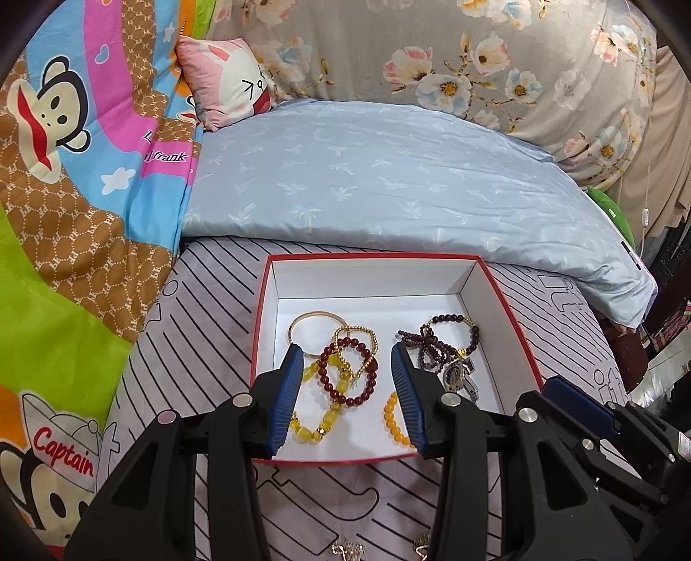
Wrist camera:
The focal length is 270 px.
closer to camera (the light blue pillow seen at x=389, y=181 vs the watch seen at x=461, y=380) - The watch.
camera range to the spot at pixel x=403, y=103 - 85.9 centimetres.
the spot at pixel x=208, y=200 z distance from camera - 35.3 centimetres.
